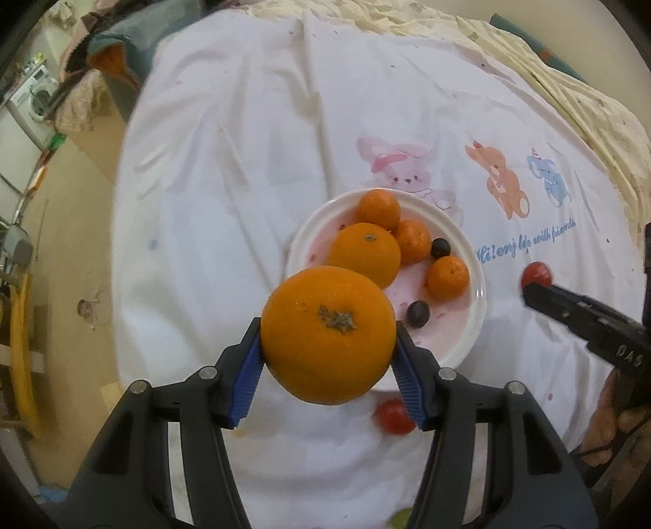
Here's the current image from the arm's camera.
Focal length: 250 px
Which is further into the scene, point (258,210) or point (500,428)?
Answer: Point (258,210) is further.
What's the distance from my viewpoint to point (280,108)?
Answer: Roughly 29.5 cm from the viewpoint.
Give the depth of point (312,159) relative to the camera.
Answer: Close to 27.0 cm.
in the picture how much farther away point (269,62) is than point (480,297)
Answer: Approximately 11.7 cm.
